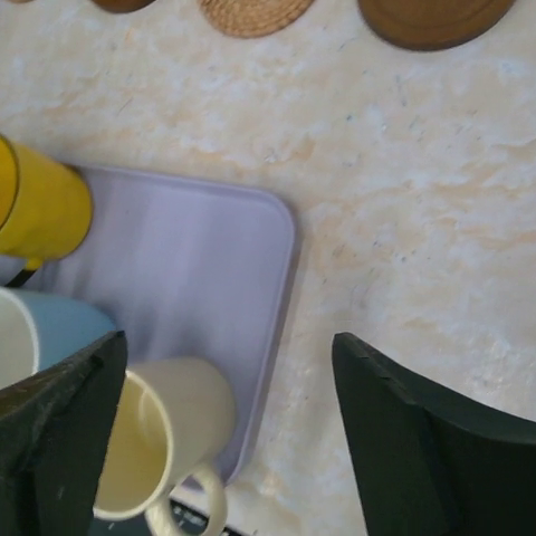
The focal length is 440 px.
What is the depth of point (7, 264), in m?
0.398
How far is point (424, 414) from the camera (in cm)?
7.5
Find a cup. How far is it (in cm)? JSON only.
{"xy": [1, 200], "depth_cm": 34.7}
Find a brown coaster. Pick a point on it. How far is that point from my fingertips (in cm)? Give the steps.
Where the fingertips would meet: pixel (230, 331), depth ~ 14.9 cm
Brown coaster: pixel (415, 25), depth ~ 29.5 cm
Forward = object depth - fingertip depth = 29.5 - 14.9 = 14.6 cm
Right of the fingertips ~ 12.3 cm
Down from the fingertips ~ -18.8 cm
Total distance = sqrt(forward**2 + right**2 + down**2) = sqrt(14.6**2 + 12.3**2 + (-18.8)**2) = 26.8 cm
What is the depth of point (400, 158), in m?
0.298
